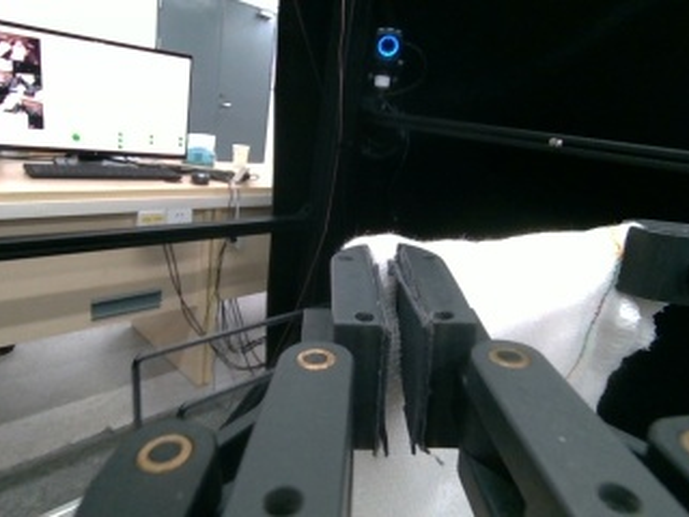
The actual distance between the wooden desk located at (x=39, y=203) and the point at (x=687, y=80) is close to 1.42 m.
The point at (x=171, y=169) is at a depth of 1.59 m.
Of the pair the point at (x=345, y=91) and the point at (x=687, y=80), the one farther out is the point at (x=345, y=91).
Between the point at (x=156, y=311) and the wooden desk located at (x=39, y=203), the one that lies farther from the camera is the point at (x=156, y=311).
The point at (x=584, y=98) lies at roughly 1.00 m from the camera.
